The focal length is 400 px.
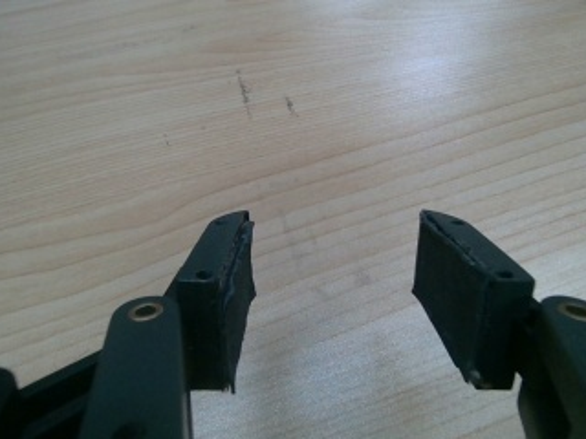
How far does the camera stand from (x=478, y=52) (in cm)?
21.7

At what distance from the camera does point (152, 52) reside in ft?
0.774

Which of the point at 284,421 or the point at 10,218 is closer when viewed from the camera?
the point at 284,421

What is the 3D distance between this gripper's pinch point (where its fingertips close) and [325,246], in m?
0.042

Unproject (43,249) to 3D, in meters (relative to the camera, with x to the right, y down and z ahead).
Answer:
(-0.102, 0.012, 0.161)

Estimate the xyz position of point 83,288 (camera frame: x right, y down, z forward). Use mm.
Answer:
(-80, 26, 150)

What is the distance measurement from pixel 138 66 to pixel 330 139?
127 mm

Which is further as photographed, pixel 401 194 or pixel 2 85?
pixel 2 85

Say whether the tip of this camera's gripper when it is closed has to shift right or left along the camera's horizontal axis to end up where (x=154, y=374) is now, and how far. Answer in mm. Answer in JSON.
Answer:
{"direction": "left", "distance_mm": 30}

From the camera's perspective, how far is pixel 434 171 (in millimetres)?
172

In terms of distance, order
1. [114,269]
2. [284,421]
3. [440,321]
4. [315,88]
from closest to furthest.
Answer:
[440,321] < [284,421] < [114,269] < [315,88]

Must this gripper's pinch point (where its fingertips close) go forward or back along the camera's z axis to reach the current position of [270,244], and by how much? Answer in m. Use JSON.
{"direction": "forward", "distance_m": 0.044}

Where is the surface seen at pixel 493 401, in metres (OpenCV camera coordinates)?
(0.061, 0.055, 0.120)

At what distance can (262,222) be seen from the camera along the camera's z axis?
0.162 metres

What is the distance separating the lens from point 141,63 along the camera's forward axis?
23.0 cm

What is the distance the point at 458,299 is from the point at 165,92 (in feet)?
0.618

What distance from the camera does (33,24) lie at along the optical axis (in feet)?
0.864

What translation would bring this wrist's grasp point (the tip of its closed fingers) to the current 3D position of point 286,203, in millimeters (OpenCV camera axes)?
(-13, -13, 54)

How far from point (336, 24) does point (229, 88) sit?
0.082m

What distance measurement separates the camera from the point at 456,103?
0.195 m

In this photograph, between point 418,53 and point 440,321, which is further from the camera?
point 418,53

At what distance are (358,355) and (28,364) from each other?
0.112 meters

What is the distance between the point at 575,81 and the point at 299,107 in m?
0.140

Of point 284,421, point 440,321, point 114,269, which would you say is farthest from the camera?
point 114,269

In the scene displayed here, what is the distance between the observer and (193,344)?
0.074 metres

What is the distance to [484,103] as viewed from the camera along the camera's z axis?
0.635 feet

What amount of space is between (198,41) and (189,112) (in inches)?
2.55
